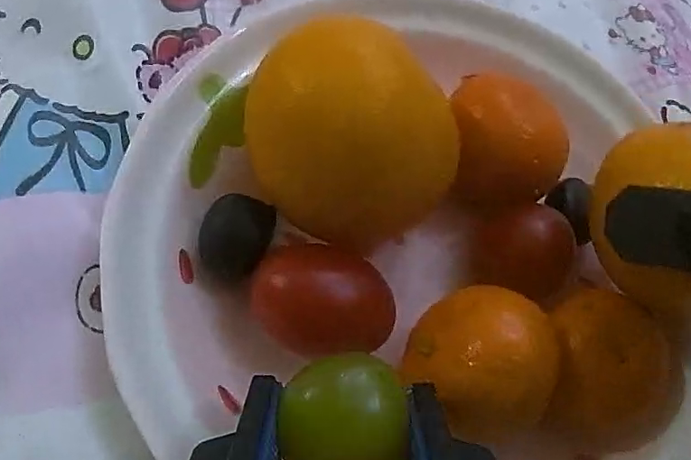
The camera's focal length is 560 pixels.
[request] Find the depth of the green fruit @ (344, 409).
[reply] around 10.6 cm
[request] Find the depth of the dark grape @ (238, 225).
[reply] around 14.4 cm
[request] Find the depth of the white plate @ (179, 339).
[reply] around 13.8 cm
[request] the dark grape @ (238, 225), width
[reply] around 1.9 cm
